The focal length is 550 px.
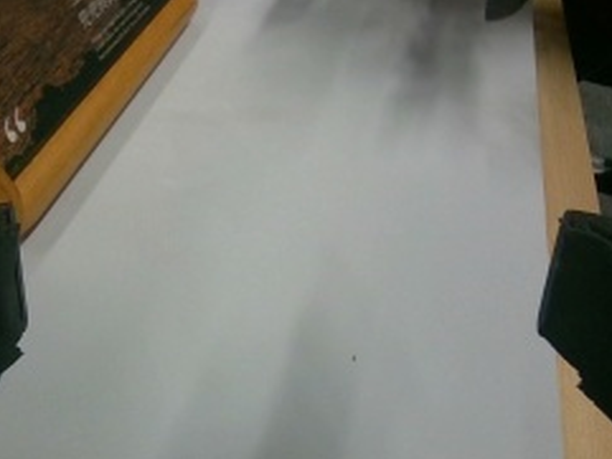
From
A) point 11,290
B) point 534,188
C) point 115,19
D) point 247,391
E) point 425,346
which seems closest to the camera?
point 11,290

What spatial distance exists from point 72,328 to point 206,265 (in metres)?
0.048

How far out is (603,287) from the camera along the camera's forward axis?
82 mm

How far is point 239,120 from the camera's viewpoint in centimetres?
23.6

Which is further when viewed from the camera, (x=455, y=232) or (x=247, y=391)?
(x=455, y=232)

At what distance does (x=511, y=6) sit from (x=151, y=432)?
20.8cm

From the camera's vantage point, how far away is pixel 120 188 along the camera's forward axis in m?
0.196

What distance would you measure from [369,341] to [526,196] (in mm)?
109

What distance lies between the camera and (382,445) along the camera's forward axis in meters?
0.160

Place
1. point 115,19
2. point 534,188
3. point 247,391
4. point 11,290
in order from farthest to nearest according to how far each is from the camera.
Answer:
point 534,188
point 115,19
point 247,391
point 11,290

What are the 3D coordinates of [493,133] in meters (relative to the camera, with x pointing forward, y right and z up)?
(0.271, 0.087, 0.046)

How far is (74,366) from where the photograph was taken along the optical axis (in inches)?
5.92

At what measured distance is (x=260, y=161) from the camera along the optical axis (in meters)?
0.222

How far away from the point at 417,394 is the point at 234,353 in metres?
0.056

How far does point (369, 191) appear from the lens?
226 millimetres

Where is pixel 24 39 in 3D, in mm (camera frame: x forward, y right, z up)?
(166, -91, 62)

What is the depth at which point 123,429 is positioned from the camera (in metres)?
0.143

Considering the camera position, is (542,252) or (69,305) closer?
(69,305)

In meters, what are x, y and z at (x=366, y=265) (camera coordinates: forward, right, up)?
(0.201, 0.021, -0.012)

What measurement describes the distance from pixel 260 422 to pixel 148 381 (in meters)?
0.033

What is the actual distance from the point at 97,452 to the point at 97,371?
0.022 m

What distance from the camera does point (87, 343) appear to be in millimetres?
156
